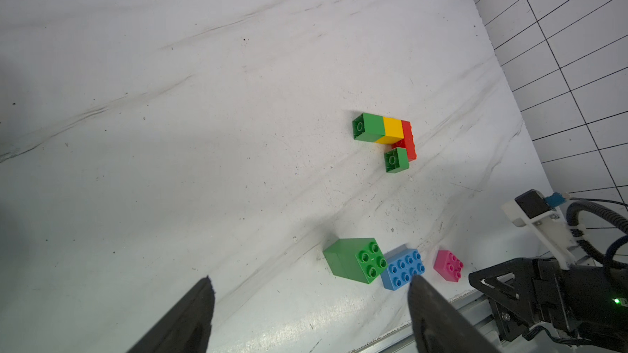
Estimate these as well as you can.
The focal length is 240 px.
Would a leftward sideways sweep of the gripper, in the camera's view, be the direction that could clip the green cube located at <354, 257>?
no
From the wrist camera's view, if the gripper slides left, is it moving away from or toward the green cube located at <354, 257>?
away from
